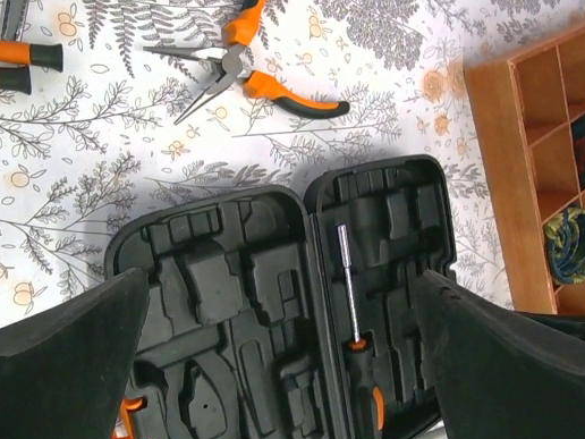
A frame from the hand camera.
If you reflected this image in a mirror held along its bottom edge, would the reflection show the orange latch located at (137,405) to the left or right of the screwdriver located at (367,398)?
Left.
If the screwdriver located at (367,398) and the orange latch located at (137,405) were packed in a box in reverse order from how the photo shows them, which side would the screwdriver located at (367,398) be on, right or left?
Left.
